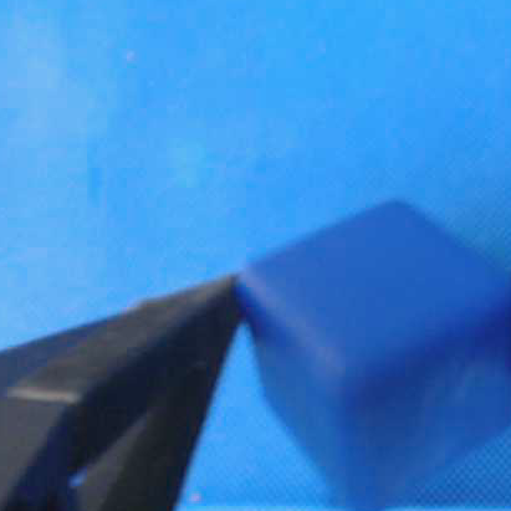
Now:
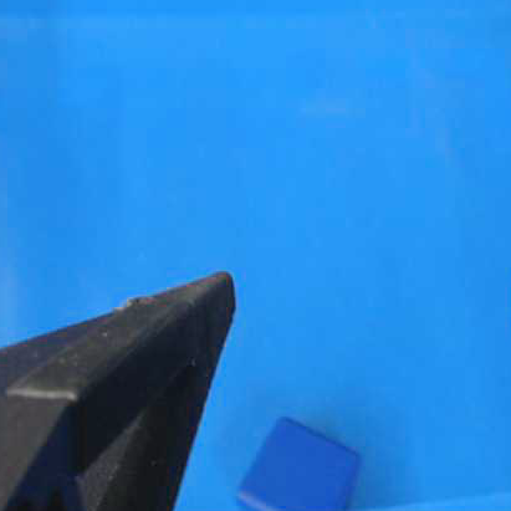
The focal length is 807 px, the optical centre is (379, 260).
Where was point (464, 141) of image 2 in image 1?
out of view
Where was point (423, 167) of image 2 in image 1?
out of view
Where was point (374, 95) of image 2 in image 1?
out of view
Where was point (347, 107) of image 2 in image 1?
out of view
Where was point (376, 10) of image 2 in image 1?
out of view
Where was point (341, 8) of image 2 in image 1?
out of view
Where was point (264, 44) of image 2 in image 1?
out of view
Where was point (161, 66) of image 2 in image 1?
out of view
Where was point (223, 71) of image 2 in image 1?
out of view
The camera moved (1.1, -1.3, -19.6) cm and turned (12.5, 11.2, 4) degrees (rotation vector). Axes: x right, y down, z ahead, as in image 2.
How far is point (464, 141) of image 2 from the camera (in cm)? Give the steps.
Match in image 1: out of view, so can't triangulate
Depth by eye ~ 45.8 cm
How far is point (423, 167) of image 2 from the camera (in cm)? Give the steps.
Match in image 1: out of view, so can't triangulate
Depth by eye ~ 45.0 cm
